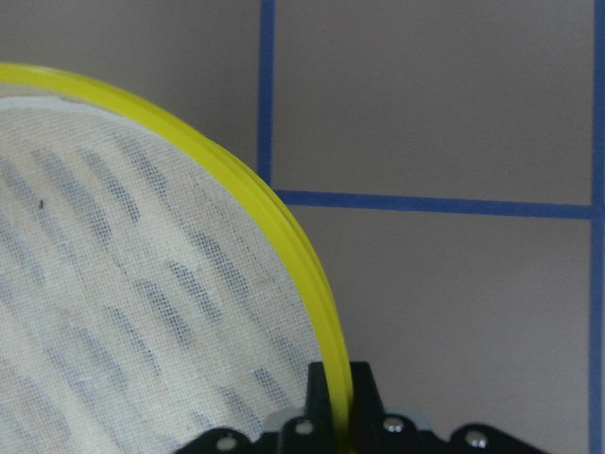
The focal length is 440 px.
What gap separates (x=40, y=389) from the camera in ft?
0.56

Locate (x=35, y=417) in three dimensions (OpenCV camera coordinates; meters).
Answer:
(-0.106, 0.075, 0.169)

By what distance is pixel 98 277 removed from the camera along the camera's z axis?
0.16m

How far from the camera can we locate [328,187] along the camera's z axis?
0.31 meters

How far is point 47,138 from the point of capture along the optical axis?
152 millimetres

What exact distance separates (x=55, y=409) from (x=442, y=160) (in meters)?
0.27

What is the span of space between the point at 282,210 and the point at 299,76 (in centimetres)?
20.1

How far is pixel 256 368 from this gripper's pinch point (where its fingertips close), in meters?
0.03

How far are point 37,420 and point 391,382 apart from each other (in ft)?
0.70

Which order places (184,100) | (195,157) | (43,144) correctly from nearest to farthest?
(195,157)
(43,144)
(184,100)

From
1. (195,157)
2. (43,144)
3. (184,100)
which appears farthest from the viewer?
(184,100)

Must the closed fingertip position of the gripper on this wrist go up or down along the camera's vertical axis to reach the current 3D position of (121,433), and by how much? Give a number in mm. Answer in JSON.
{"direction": "down", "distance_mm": 21}

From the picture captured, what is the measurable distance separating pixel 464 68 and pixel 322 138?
0.12 meters

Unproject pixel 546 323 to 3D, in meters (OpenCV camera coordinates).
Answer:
(0.169, 0.071, 0.310)

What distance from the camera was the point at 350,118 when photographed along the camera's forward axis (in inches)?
12.18

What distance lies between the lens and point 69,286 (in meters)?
0.16

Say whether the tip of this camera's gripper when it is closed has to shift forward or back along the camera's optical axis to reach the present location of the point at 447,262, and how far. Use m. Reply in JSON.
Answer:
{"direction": "forward", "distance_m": 0.148}

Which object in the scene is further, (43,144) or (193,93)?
(193,93)

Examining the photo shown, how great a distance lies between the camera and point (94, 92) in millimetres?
125

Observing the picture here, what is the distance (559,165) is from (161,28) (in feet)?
0.98

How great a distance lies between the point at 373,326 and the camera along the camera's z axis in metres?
0.30

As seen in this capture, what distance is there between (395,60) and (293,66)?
0.240ft

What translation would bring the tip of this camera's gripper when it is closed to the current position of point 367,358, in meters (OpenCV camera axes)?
(0.030, 0.033, 0.143)

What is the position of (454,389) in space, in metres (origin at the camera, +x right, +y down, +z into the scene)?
(0.102, 0.115, 0.304)

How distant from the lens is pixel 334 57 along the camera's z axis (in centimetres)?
31.0

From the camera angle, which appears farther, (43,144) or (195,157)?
(43,144)

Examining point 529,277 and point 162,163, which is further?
point 529,277
